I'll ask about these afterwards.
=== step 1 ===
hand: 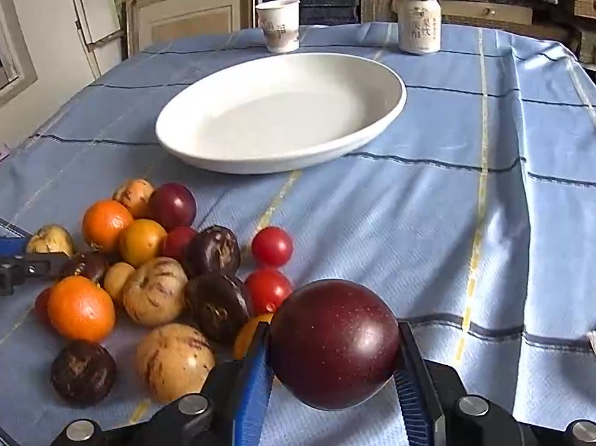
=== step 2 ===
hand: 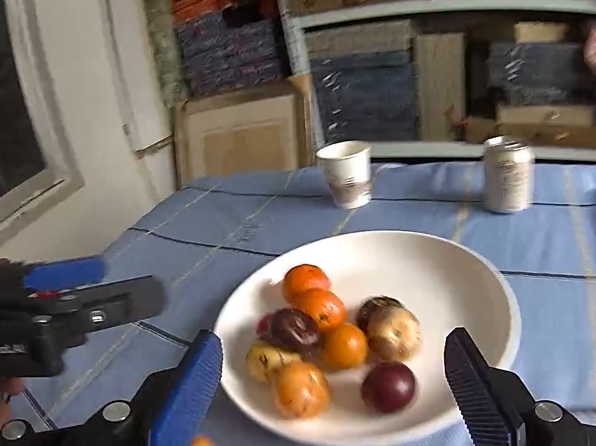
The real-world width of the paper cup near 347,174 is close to 0.067 metres.
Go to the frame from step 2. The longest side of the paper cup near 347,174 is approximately 0.102 metres.
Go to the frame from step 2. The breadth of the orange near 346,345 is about 0.034 metres.
